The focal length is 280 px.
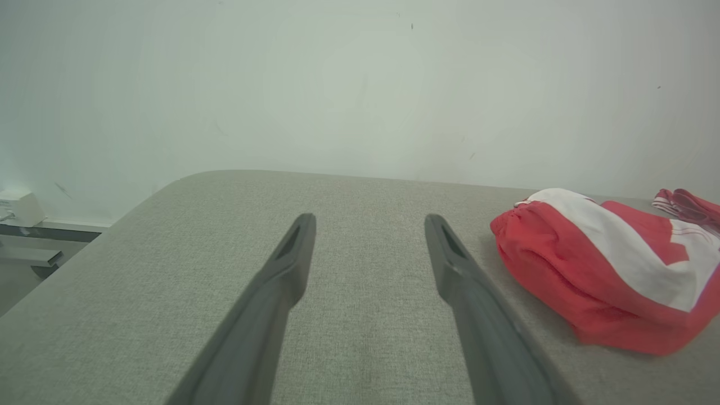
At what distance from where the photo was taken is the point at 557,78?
1.803 feet

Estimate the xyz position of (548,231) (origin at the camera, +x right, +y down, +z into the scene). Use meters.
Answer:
(0.163, 0.015, 0.232)

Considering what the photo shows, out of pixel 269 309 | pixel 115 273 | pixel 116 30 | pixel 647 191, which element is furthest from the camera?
pixel 647 191

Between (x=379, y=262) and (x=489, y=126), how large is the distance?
0.484 meters

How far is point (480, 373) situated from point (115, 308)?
0.286m

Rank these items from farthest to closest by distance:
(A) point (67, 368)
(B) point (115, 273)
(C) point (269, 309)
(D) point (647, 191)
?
(D) point (647, 191) → (B) point (115, 273) → (A) point (67, 368) → (C) point (269, 309)

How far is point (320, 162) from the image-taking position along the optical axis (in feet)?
2.084

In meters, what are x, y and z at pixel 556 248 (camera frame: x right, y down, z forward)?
(0.163, 0.029, 0.222)

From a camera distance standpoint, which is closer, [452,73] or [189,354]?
[189,354]

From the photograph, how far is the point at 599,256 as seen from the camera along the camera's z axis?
0.654ft

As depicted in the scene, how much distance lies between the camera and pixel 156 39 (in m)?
0.512

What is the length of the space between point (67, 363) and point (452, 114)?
662mm

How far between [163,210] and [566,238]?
1.457 feet

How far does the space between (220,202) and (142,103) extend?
41.0cm

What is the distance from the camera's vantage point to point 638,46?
1.698 ft

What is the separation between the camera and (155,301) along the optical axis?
22.8 cm

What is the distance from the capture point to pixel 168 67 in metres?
0.537

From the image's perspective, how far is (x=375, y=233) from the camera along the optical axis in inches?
12.41

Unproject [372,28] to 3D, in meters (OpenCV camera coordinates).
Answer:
(0.023, -0.353, 0.508)

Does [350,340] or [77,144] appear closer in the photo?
[350,340]

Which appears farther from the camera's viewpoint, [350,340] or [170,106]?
[170,106]

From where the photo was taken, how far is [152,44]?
51.6 centimetres

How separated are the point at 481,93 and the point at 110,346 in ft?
2.217
